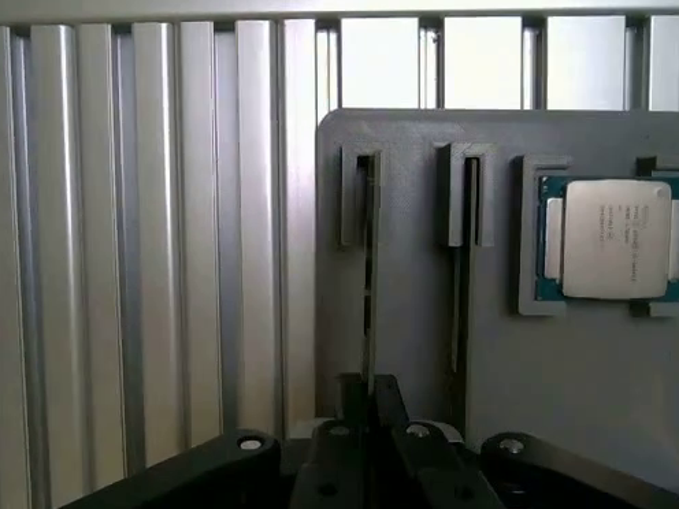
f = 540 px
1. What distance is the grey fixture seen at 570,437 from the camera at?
approx. 21 cm
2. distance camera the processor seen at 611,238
approx. 19 cm
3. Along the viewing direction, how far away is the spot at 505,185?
approx. 20 cm
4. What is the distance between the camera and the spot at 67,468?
approx. 21 cm
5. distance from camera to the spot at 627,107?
approx. 21 cm
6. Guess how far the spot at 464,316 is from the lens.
approx. 19 cm
